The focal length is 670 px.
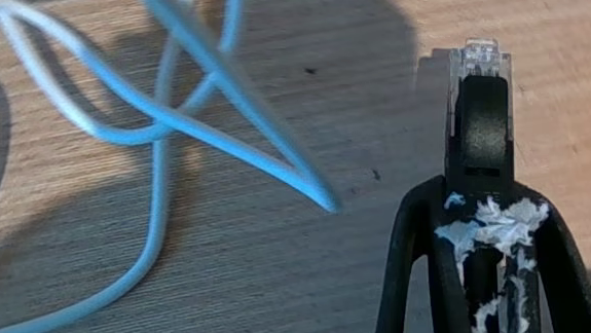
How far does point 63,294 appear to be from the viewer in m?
0.15

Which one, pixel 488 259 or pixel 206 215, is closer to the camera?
pixel 488 259

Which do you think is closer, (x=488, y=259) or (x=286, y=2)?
(x=488, y=259)

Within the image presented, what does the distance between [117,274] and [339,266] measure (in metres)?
0.05

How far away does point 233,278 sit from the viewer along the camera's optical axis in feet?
0.49

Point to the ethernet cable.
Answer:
[482,122]

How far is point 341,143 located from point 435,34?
0.115ft

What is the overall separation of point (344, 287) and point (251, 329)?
2.2cm

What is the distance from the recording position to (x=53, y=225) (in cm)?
15.6

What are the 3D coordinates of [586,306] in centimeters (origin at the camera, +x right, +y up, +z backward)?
(4.1, -2.0, -8.8)

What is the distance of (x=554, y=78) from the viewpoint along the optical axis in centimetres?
15.4

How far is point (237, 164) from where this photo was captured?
15.5cm

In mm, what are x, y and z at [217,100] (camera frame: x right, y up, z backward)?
(-17, 15, -159)

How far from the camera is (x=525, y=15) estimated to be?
0.523 feet

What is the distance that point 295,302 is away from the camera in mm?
145

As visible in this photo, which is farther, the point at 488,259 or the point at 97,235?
the point at 97,235

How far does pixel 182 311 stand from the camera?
0.483ft
